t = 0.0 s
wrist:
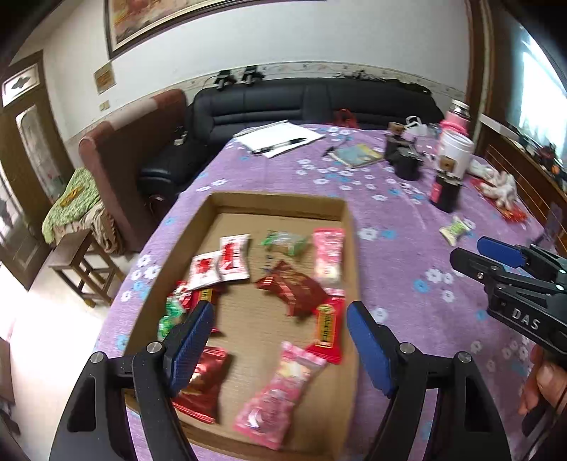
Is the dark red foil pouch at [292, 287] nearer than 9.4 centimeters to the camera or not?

no

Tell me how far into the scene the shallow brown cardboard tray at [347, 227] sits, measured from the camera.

26.2 centimeters

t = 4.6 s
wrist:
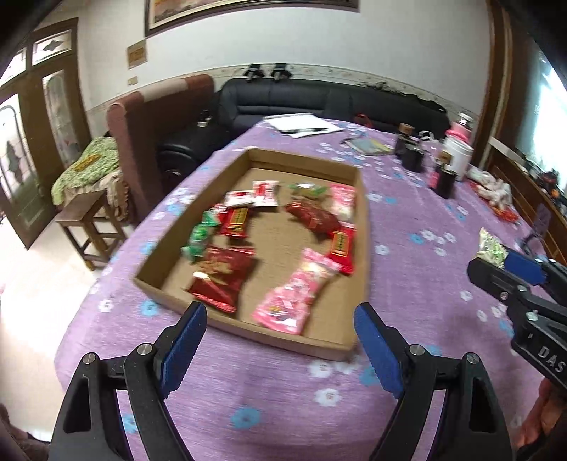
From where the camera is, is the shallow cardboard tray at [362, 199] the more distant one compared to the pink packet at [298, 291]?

yes

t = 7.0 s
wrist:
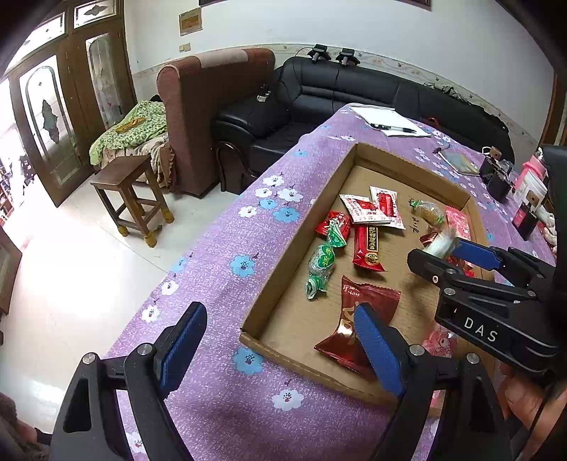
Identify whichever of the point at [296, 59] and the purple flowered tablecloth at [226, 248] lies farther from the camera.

the point at [296, 59]

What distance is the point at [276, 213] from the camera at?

22.4 centimeters

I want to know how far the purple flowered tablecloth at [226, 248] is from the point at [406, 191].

25.6 centimeters

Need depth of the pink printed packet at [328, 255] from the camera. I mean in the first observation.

24.1 centimeters

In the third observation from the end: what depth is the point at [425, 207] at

31.1 centimeters

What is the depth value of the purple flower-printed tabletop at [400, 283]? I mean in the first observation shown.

22.9 centimeters

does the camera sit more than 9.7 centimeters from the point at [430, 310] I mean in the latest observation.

yes

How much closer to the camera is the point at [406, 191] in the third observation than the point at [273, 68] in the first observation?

92.2 centimeters

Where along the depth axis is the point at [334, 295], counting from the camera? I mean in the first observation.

21.6 centimeters

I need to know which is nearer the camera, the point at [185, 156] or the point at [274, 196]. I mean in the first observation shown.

the point at [274, 196]

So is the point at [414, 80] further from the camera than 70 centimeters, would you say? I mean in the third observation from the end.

yes

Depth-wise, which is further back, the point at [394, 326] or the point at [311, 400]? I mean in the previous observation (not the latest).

the point at [394, 326]

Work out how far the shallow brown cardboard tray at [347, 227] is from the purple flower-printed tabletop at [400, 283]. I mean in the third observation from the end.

9.7 centimeters

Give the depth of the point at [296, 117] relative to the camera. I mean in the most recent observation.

130.7 centimeters

